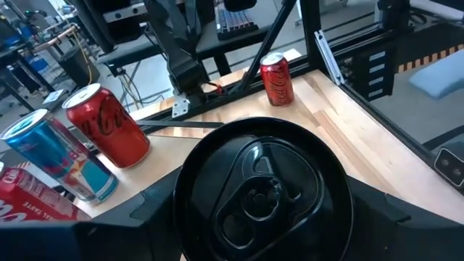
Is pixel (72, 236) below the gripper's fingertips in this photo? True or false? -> True.
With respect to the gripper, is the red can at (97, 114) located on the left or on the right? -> Left for the red can at (97, 114).
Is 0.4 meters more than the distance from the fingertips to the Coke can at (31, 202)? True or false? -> True
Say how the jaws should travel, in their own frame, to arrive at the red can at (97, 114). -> The TCP reaches the red can at (97, 114) after a tool-frame translation of 18.8 centimeters to the left, 2.6 centimeters down and 19.4 centimeters forward.
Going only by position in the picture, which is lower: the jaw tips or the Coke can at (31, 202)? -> In the picture, the Coke can at (31, 202) appears lower than the jaw tips.
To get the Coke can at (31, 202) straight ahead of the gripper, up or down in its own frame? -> To aim directly at the Coke can at (31, 202), the end effector must shift, in its own frame, down.
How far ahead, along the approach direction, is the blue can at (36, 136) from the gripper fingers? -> The blue can at (36, 136): 13.9 centimeters.
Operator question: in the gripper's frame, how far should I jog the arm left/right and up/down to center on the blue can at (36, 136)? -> The gripper should go 22.6 centimeters to the left and 3.5 centimeters down.
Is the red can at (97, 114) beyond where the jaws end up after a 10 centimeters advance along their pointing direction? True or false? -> True
